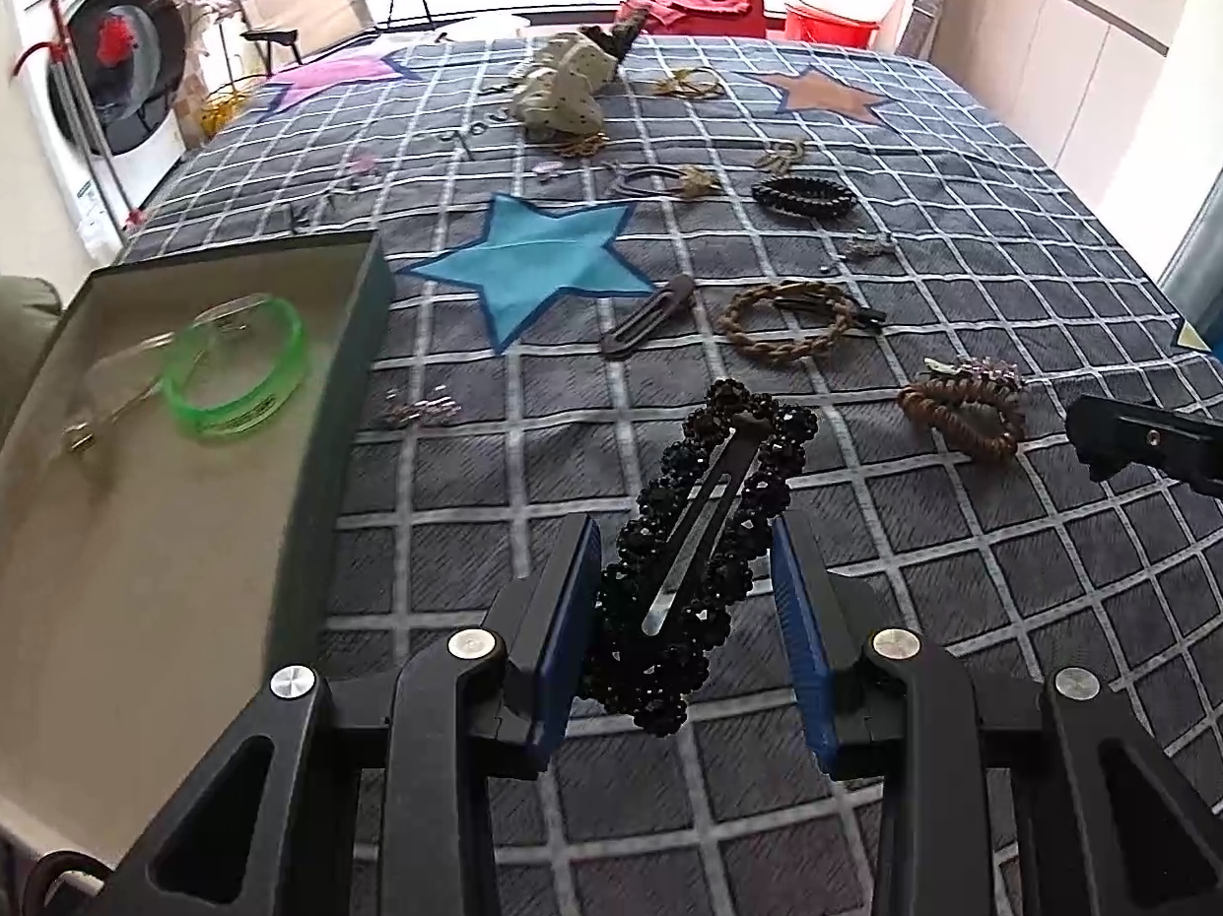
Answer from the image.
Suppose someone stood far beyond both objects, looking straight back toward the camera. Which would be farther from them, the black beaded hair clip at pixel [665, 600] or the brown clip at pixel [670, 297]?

the black beaded hair clip

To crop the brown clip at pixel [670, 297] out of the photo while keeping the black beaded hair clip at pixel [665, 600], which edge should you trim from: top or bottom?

top

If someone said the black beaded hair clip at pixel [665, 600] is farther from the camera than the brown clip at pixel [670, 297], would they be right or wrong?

wrong

